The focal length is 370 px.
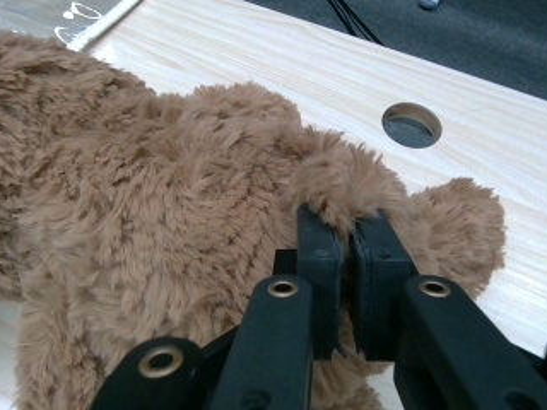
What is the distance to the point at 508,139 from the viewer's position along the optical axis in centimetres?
28.8

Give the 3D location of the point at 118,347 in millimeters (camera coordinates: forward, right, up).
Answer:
(120, -48, -45)

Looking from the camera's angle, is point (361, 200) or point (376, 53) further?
point (376, 53)

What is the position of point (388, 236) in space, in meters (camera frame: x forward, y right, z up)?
(0.090, 0.029, -0.008)

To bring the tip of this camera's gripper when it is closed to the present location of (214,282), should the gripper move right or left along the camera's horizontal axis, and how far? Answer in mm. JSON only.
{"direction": "left", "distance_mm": 35}

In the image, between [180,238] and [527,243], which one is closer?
[180,238]

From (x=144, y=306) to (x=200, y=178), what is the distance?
0.147 feet

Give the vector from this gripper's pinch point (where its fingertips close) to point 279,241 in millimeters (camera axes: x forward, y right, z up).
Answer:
(0, -16, -5)

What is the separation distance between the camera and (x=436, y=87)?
31.9 cm

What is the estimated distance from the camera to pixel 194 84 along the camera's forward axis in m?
0.324

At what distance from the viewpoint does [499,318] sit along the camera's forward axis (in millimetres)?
219

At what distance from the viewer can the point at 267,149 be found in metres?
0.137

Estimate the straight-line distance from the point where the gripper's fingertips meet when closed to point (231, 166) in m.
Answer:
0.043

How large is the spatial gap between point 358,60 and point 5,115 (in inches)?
10.75

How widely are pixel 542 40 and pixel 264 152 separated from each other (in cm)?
163.1

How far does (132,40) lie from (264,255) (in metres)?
0.323

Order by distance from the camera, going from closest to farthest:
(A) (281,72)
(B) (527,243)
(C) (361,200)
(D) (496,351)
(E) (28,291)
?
(D) (496,351), (C) (361,200), (E) (28,291), (B) (527,243), (A) (281,72)

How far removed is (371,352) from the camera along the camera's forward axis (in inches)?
3.26

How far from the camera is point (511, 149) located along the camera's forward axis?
0.928 ft

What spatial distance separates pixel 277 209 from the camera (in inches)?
4.68

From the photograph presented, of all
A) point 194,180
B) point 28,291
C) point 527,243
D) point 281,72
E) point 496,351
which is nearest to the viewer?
point 496,351

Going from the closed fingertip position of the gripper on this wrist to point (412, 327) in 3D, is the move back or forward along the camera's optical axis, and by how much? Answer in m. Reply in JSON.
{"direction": "back", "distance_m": 0.043}

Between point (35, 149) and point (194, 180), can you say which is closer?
point (194, 180)

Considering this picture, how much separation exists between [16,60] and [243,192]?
13.3 cm

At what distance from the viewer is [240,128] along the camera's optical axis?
144 mm

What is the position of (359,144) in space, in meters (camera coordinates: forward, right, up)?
(0.288, 0.068, 0.048)

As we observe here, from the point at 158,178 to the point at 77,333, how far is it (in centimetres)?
6.0
